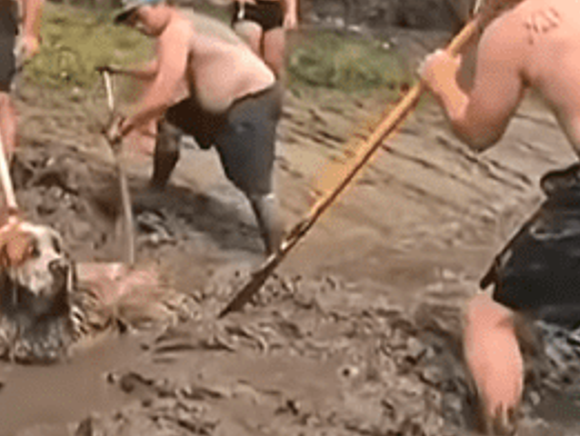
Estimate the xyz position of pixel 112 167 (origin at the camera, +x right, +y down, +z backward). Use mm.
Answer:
(-934, -262, -8093)

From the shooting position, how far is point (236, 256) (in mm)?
7506

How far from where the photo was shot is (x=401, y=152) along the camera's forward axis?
9.94 metres

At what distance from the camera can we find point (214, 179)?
8573 mm

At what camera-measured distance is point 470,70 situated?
18.0ft

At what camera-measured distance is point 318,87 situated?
1156 centimetres

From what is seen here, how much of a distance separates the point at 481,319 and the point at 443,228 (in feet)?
12.6

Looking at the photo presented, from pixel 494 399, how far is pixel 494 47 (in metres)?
1.10

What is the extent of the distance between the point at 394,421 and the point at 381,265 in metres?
2.96

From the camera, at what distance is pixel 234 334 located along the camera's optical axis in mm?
5399

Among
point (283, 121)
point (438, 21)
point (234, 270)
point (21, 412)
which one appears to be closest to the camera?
point (21, 412)

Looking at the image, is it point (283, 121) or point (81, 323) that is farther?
point (283, 121)

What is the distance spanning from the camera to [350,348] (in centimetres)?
533

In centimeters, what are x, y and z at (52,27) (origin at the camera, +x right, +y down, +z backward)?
(-169, -136, -1091)

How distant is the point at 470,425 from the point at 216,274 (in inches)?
82.5

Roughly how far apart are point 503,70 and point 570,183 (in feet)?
1.32

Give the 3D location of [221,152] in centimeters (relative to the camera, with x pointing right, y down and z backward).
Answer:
(-34, -32, -759)

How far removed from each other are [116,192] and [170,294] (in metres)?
1.71

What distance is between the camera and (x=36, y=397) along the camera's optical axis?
496cm

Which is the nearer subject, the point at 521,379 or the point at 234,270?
the point at 521,379

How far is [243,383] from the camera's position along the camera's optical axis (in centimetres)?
483

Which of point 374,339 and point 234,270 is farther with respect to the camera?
point 234,270

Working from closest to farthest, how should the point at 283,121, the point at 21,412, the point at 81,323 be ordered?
the point at 21,412
the point at 81,323
the point at 283,121
